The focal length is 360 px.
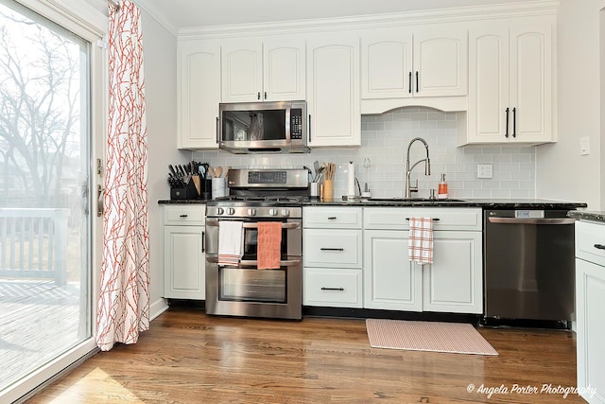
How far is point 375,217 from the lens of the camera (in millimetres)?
2789

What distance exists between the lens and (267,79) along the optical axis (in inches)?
127

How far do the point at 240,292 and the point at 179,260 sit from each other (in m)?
0.62

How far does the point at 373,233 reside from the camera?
280 centimetres

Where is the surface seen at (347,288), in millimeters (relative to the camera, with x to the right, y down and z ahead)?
(356, 682, 2834)

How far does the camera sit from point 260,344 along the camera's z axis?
7.87 feet

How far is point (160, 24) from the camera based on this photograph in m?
3.04

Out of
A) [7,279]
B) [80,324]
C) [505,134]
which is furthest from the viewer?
[505,134]

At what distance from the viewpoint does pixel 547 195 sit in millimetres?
3029

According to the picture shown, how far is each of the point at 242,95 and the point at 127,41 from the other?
112 cm

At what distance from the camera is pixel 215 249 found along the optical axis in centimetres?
295

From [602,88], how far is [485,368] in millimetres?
1935

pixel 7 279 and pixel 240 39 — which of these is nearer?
pixel 7 279

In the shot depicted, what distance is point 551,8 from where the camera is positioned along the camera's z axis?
9.39 ft

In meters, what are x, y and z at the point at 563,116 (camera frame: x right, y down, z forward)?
(2.04, -0.66, 2.79)

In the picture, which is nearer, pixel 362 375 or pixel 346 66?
pixel 362 375

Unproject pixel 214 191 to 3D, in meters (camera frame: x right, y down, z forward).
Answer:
(-0.84, -0.10, 3.41)

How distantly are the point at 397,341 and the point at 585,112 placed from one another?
2.07 metres

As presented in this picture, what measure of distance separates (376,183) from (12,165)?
2.71 m

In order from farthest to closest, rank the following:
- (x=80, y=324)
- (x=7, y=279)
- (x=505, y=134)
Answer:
(x=505, y=134) > (x=80, y=324) > (x=7, y=279)

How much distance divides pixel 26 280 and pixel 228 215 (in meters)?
1.36

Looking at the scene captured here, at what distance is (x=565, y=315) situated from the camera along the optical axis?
2562mm

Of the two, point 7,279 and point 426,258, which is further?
point 426,258
